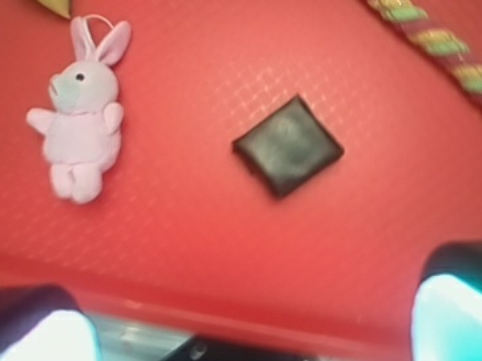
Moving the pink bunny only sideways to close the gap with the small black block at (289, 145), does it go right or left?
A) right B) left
A) right
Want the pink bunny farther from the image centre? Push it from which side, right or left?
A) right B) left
A) right
